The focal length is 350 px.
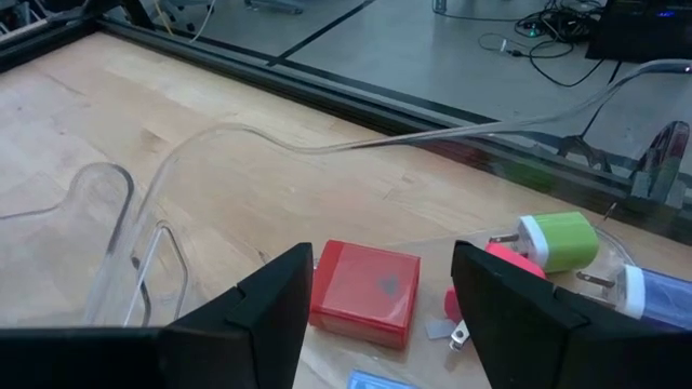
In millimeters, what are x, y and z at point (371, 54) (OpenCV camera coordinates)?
(146, -874, 2139)

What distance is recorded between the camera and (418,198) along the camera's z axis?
0.846 feet

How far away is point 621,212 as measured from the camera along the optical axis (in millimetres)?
222

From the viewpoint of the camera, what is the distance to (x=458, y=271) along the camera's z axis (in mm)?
100

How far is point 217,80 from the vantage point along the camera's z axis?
1.365 ft

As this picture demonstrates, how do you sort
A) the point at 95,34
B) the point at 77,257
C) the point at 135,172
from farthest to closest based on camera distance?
the point at 95,34 → the point at 135,172 → the point at 77,257

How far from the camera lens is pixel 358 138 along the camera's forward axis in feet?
1.019

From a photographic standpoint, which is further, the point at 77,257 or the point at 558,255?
the point at 77,257

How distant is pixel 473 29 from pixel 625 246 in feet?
7.686

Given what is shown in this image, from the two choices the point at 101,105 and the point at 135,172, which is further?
the point at 101,105

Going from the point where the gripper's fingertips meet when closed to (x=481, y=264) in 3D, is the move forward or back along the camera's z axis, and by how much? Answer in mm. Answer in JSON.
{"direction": "back", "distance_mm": 22}

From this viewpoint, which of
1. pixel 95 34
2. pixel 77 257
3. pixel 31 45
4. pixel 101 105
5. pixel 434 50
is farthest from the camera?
pixel 434 50

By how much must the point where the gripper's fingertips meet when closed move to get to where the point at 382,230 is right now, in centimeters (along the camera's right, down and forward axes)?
(1.3, 0.5, 13.4)

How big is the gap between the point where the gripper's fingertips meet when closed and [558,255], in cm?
12.2

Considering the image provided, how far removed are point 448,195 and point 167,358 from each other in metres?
0.239

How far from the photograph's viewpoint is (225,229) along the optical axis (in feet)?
0.856

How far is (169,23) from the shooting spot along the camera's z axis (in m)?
2.822

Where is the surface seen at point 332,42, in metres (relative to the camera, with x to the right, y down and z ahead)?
(-0.100, -1.027, 2.319)

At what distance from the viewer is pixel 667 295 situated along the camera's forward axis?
163 millimetres

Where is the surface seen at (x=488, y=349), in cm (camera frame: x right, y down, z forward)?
(3.4, 3.7, 8.4)

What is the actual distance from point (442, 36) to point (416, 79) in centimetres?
51.7

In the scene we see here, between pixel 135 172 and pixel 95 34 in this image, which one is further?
pixel 95 34

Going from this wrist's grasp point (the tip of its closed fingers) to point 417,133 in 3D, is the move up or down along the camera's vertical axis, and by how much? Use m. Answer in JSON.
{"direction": "up", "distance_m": 0.071}

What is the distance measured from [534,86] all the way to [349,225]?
1833 mm

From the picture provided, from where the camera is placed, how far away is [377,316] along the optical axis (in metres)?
0.175

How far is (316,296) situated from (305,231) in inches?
2.82

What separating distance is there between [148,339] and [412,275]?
0.163 m
